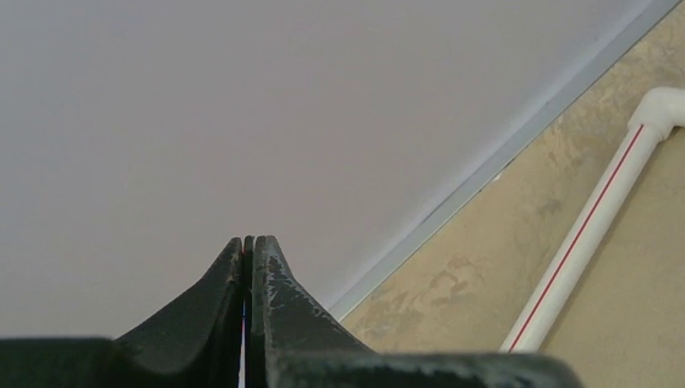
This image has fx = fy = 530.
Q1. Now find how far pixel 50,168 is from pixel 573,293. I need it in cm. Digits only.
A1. 45.0

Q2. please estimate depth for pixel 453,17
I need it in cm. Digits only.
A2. 50.1

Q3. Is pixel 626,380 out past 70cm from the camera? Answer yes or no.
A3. No

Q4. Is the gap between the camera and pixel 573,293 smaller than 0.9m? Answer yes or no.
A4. Yes

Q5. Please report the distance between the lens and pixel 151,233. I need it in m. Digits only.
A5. 0.461

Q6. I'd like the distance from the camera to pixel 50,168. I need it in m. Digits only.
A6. 0.386

